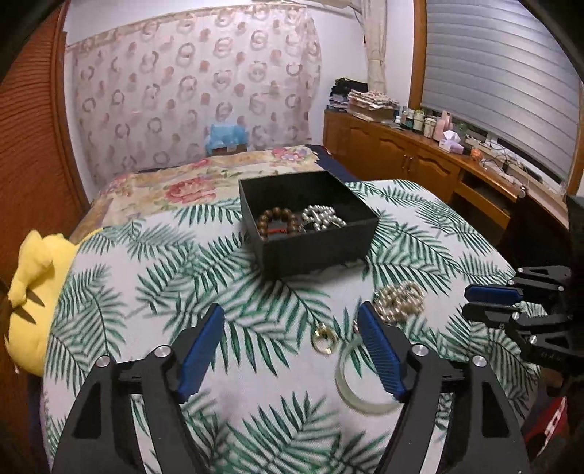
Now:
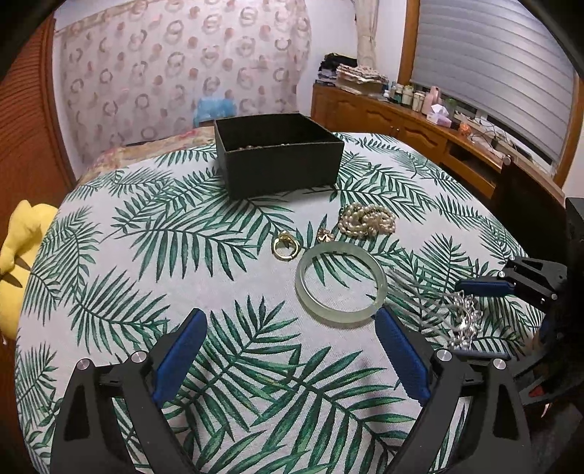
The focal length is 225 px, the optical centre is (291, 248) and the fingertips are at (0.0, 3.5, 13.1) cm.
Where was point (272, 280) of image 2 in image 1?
[314, 375]
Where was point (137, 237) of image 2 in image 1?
[168, 320]
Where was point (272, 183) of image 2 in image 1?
[306, 263]
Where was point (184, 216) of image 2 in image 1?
[217, 298]
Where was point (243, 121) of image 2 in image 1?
[270, 181]
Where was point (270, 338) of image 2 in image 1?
[314, 428]
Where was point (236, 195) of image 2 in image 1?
[269, 277]
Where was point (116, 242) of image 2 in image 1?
[145, 322]
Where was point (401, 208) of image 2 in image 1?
[429, 279]
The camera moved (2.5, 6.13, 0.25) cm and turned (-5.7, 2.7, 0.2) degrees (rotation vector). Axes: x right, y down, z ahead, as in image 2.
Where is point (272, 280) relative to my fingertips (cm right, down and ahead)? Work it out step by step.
Match in image 1: (314, 375)
Lens distortion: too large to triangulate
Depth by eye ≈ 16.6 cm
Right of the camera = (x − centre x) × depth ÷ focal length = (272 − 291) × 16.6 ÷ 225 = -1.4 cm
Down from the camera = (y − centre y) × depth ÷ focal length = (280 − 248) × 16.6 ÷ 225 = 2.4 cm
From the fingertips = (right, down, depth) − fingertips = (-1.4, 2.4, 16.6) − (0.0, 3.5, 13.1) = (-1.4, -1.1, 3.5) cm
Between the fingers? no
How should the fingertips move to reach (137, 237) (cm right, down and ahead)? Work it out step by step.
Match in image 1: (168, 320)
Lens distortion: too large to triangulate
Depth by eye ≈ 18.3 cm
Right of the camera ≈ -15.2 cm
Down from the camera ≈ -1.0 cm
From the fingertips = (right, down, depth) − fingertips = (-15.2, -1.0, 18.3) − (0.0, 3.5, 13.1) = (-15.2, -4.5, 5.2) cm
Between the fingers? no
